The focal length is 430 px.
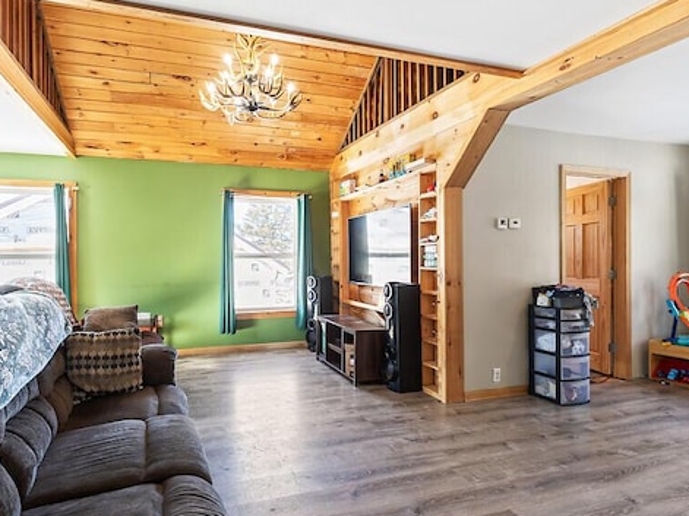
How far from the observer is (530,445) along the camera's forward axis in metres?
2.97

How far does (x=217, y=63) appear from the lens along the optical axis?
14.5 ft

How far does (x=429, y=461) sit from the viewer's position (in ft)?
8.84

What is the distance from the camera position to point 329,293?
5826mm

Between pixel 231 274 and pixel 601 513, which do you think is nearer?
pixel 601 513

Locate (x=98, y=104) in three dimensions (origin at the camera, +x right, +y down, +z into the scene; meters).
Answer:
(-2.66, -1.66, 4.50)

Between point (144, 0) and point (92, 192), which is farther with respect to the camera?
point (92, 192)

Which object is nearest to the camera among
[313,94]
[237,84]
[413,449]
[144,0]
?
[144,0]

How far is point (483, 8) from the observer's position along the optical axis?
84.9 inches

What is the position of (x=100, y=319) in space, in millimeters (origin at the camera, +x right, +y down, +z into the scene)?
(-1994, 501, 3372)

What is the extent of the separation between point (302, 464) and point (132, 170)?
4343 millimetres

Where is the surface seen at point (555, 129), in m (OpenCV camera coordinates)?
(2.00, -1.23, 4.32)

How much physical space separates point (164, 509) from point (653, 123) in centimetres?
494

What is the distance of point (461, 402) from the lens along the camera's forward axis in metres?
3.81

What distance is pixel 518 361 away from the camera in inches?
162

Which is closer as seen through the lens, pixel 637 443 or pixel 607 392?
pixel 637 443

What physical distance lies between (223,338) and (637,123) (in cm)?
512

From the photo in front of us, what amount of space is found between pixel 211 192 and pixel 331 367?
278 centimetres

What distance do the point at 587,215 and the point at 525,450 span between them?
3.20m

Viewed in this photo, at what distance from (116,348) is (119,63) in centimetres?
314

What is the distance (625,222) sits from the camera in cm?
471

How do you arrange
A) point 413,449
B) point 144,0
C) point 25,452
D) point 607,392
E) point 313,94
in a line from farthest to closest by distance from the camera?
point 313,94, point 607,392, point 413,449, point 144,0, point 25,452

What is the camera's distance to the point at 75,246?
16.5 ft
